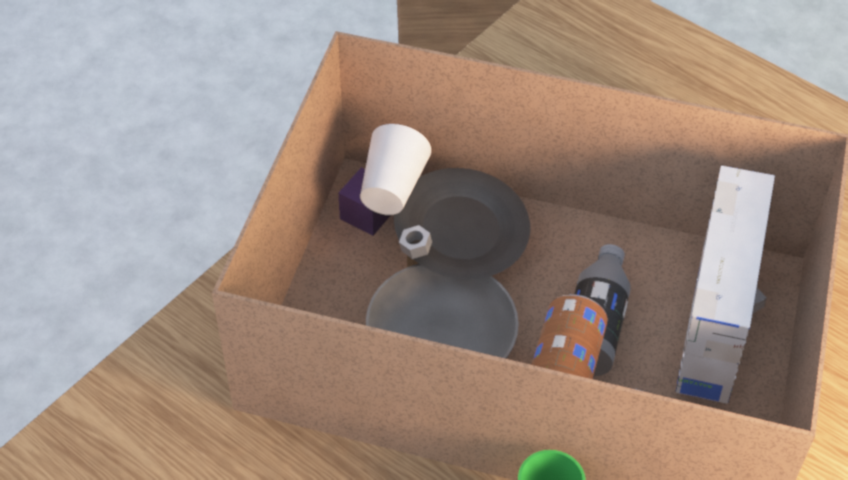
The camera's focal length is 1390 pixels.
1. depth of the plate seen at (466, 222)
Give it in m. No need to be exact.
1.7
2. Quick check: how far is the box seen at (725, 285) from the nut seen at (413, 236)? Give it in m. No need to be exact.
0.4
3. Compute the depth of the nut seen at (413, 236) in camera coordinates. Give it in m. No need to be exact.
1.6
